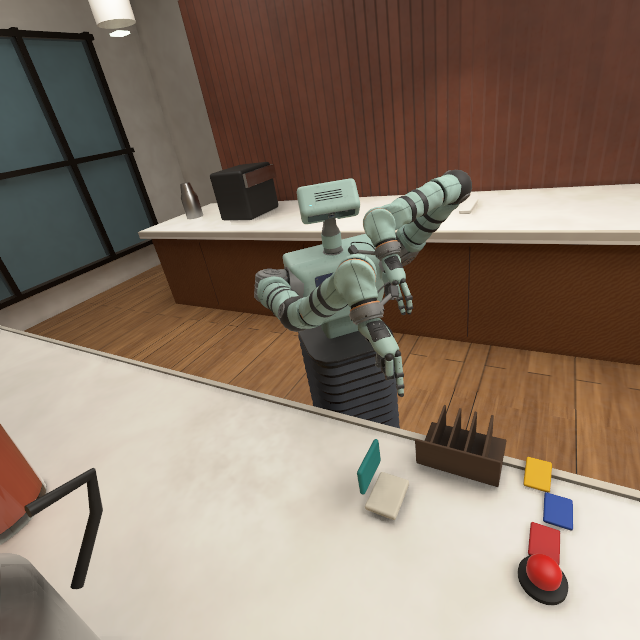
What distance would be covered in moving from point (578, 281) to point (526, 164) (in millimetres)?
1193

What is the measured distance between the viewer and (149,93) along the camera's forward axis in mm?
5489

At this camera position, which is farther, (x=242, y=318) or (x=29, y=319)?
(x=29, y=319)

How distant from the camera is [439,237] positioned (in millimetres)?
2528

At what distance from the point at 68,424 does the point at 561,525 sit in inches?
55.11

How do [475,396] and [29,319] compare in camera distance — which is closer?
[475,396]

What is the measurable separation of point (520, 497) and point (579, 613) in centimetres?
21.2

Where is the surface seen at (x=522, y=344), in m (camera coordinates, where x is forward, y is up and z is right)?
(2.689, -0.171, 1.410)

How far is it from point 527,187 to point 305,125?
206.6cm

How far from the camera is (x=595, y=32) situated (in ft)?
8.126

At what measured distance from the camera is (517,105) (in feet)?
9.358

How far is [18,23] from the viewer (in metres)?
4.113

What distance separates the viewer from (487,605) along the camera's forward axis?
0.653 metres

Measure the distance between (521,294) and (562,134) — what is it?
1.297 metres

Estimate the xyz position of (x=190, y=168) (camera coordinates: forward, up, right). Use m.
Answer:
(5.976, 2.344, -2.004)

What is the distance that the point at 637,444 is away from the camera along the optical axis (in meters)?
1.915

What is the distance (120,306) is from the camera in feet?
15.276

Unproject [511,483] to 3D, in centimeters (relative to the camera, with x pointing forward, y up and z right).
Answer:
(84.0, -35.6, 41.7)

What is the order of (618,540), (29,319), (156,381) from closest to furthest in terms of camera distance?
(618,540) < (156,381) < (29,319)

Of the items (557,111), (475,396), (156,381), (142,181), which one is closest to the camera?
(156,381)

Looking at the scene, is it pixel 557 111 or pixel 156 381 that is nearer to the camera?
pixel 156 381

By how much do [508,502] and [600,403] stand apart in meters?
1.820

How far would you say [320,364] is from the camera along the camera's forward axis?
1342mm
